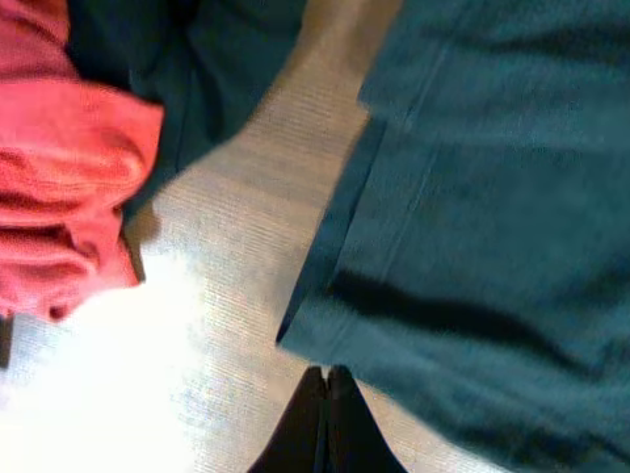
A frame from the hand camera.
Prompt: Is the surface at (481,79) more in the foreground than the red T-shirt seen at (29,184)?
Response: Yes.

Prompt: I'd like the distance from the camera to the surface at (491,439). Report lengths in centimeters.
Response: That's 20.0 cm.

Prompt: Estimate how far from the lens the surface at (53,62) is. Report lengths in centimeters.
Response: Somewhere near 17.0 cm.

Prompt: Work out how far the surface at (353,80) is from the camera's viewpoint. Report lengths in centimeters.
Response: About 17.3 cm from the camera.

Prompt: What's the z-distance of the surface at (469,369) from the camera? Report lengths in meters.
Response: It's roughly 0.191 m from the lens.

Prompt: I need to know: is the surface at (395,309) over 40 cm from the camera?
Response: No.

